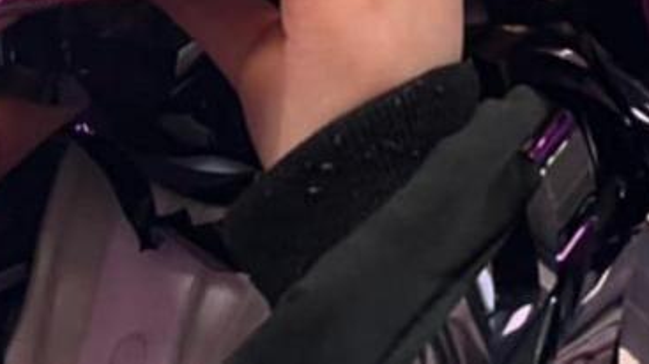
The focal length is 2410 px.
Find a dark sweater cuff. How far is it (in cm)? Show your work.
Location: (343, 177)
Edges: (239, 262), (474, 69)
Size in pixels = √((474 − 239)² + (262 − 69)²) = 304 px
Actual size ≈ 9.1 cm
Depth = focal length × actual size / size in pixels = 2410 × 9.1 / 304 = 72.1 cm
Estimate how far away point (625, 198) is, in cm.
79.6
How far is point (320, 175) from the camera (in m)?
0.717
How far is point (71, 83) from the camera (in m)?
0.807
